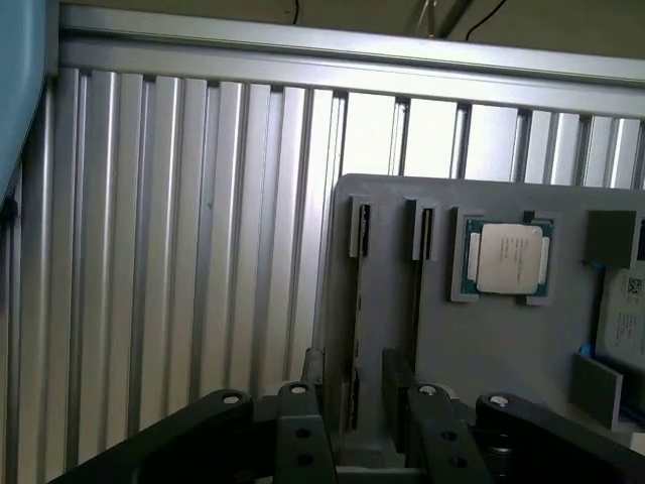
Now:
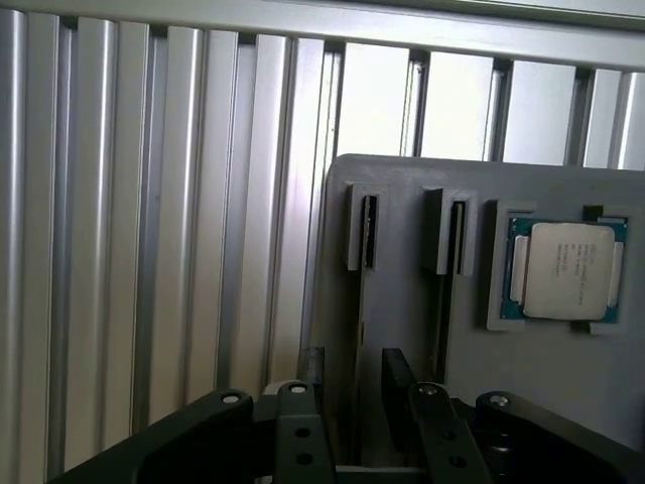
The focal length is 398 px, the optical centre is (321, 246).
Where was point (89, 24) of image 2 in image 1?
[163, 81]
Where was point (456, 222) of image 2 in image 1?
[425, 223]
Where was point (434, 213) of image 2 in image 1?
[412, 216]
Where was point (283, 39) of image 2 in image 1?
[303, 90]
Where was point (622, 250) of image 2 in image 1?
[548, 243]
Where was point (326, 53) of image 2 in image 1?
[334, 100]
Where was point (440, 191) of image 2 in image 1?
[415, 201]
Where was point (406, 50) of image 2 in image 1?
[393, 98]
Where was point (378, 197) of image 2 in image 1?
[371, 205]
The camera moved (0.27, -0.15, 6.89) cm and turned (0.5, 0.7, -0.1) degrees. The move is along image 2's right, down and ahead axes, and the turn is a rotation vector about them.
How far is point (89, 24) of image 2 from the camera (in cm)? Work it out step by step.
In image 1: (163, 81)
Lens distortion: small
Corrected for the turn = (163, 81) rotated by (-0.5, -0.7, 0.1) degrees = (158, 84)
Parallax in x = 158 - 89 = 69 px
Pixels from centre = 158 - 321 = -163 px
Depth = (focal length · move right - pixels from centre · move ahead) / parallax = (398 · 0.27 - (-163) · 6.89) / 69 = (107.46 - (-1123.07)) / 69 = 1230.53 / 69 = 17.8 cm
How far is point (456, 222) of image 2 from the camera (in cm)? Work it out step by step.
In image 1: (425, 223)
Lens distortion: small
Corrected for the turn = (425, 223) rotated by (-0.5, -0.7, 0.1) degrees = (420, 227)
Parallax in x = 420 - 456 = -36 px
Pixels from centre = 420 - 321 = 99 px
Depth = (focal length · move right - pixels from centre · move ahead) / parallax = (398 · 0.27 - 99 · 6.89) / (-36) = (107.46 - 682.11) / (-36) = -574.65 / (-36) = 16.0 cm
